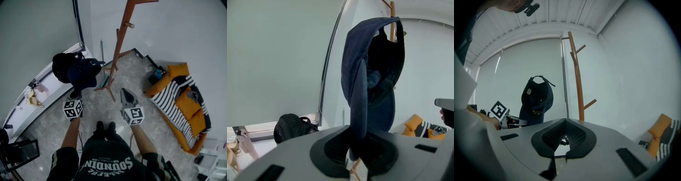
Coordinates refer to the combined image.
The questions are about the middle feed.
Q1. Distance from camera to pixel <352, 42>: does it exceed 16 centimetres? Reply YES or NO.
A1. NO.

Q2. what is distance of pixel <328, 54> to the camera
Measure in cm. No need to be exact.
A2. 66 centimetres.

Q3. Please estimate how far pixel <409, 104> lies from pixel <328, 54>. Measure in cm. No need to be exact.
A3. 139 centimetres.

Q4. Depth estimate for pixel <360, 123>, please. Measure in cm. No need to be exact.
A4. 8 centimetres.

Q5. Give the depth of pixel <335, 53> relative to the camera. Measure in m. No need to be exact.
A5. 0.61 metres.

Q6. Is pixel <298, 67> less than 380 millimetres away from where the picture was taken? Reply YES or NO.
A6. NO.

